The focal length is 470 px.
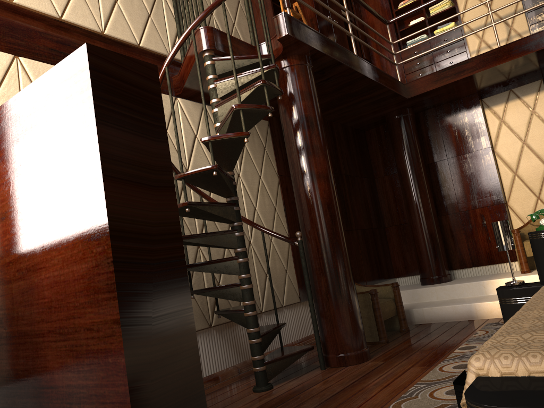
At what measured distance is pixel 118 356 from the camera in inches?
57.3

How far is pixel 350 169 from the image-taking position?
17.3ft

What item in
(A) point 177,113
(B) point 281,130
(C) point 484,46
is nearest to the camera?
(A) point 177,113

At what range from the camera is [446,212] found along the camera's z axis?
5.25 metres

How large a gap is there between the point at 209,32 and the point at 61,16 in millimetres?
932

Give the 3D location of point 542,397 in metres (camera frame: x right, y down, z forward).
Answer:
(0.58, 0.42, 1.02)

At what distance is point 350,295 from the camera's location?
3.21 meters

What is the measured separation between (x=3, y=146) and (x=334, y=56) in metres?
2.50

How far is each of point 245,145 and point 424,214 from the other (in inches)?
83.8

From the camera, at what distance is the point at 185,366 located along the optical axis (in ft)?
5.29

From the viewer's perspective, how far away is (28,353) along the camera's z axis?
70.2 inches

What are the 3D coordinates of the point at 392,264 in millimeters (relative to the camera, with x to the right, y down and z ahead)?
(1433, 724, 5611)

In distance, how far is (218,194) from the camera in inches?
117

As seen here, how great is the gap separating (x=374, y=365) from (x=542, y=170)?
10.0 feet

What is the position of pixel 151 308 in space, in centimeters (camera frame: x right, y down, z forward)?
(-40, 34, 155)

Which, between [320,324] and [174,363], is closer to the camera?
[174,363]

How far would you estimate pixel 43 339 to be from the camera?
172 cm

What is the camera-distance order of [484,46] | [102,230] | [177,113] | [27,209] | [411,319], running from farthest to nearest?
1. [484,46]
2. [411,319]
3. [177,113]
4. [27,209]
5. [102,230]

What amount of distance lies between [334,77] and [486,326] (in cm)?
232

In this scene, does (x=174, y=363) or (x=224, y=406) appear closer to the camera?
(x=174, y=363)

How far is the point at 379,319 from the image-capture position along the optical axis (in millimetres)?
3713

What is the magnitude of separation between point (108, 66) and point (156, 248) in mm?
657

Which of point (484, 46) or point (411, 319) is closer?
point (411, 319)
